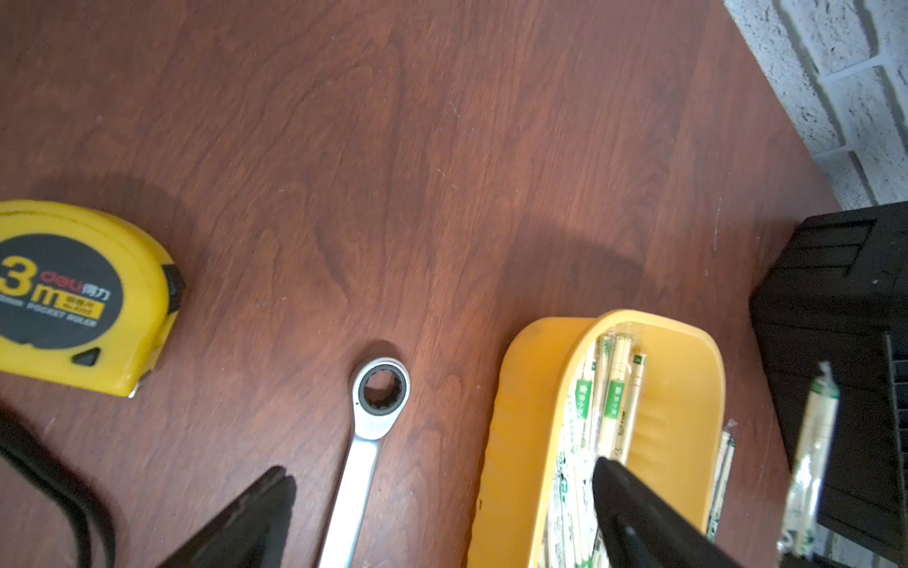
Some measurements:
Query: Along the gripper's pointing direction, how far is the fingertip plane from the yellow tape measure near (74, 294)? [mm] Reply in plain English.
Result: The along-axis distance from the fingertips to the yellow tape measure near (74, 294) works out to 24 millimeters.
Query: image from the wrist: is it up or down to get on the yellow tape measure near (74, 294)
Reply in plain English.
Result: To line up on the yellow tape measure near (74, 294), the camera view shows the gripper should go up.
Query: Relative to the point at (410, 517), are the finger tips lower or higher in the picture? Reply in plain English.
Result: The finger tips are higher in the picture.
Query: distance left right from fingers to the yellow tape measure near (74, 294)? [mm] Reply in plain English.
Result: The TCP must translate sideways to align with the yellow tape measure near (74, 294), by 116 millimeters to the left.
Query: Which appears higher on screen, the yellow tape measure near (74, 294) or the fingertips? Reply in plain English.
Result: In the photo, the yellow tape measure near (74, 294) appears higher than the fingertips.
